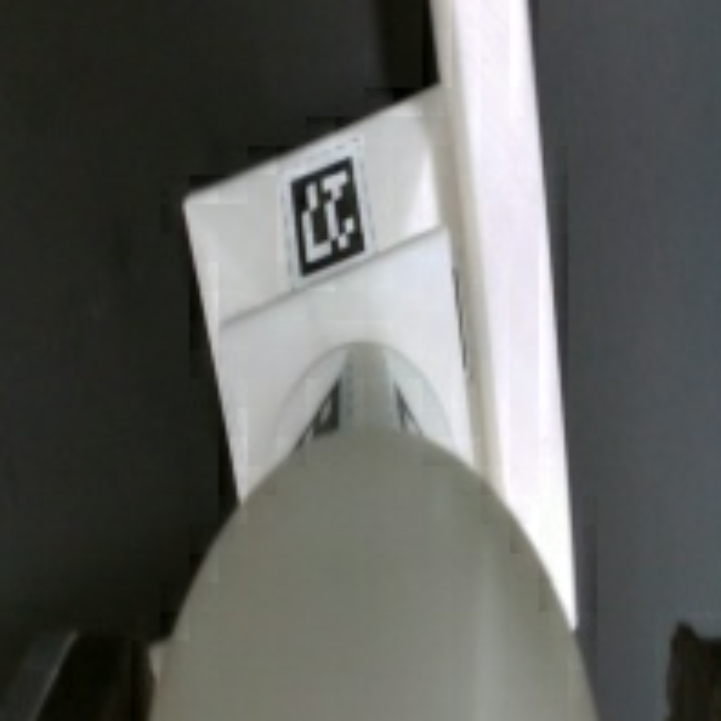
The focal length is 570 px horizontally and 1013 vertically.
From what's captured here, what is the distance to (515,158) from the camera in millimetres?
165

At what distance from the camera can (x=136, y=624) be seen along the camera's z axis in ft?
0.689

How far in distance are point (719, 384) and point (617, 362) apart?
0.041 m

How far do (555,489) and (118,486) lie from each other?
0.485 feet

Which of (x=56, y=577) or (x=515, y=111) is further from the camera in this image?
(x=56, y=577)

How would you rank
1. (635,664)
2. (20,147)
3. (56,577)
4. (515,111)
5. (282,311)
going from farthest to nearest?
(635,664), (56,577), (20,147), (515,111), (282,311)

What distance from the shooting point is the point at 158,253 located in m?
0.192

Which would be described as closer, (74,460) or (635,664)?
(74,460)

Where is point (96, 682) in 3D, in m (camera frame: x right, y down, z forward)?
(-0.035, 0.024, 0.078)

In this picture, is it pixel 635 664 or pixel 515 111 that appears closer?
pixel 515 111

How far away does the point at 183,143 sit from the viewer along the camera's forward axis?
188 millimetres

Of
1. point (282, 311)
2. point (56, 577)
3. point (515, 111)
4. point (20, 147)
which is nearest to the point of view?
point (282, 311)

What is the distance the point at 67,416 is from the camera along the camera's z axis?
19.8 cm

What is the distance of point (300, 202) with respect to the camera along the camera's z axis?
0.178 meters

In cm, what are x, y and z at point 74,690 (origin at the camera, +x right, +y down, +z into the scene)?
(-3.8, 2.4, 7.6)

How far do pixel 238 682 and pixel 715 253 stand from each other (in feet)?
0.666

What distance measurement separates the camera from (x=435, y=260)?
13.5 cm

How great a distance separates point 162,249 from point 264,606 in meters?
0.136

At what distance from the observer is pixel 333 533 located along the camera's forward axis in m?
0.073

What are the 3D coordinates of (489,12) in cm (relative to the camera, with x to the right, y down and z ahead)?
(3.6, -5.4, 15.9)

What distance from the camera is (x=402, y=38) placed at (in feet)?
0.617

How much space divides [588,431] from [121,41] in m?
0.177

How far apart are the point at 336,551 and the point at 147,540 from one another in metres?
0.154
